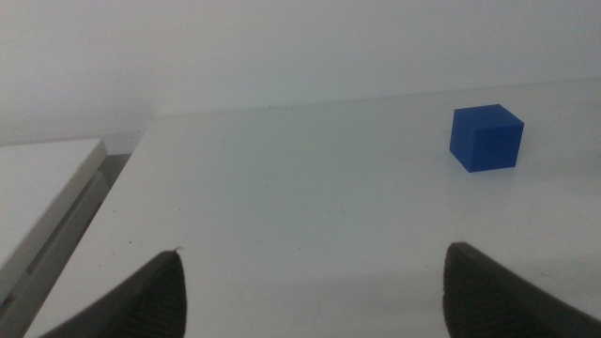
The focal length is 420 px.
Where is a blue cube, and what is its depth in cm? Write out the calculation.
Location: (486, 127)
Edges: (483, 107), (490, 169)
Apparent size = sqrt((490 - 483)^2 + (169 - 107)^2) = 62 px
True size: about 6.6 cm
Distance = focal length * true size / apparent size = 420 * 6.6 / 62 = 44.7 cm
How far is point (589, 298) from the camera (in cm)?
29.6
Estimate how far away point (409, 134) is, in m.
0.516
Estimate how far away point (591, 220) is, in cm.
36.4
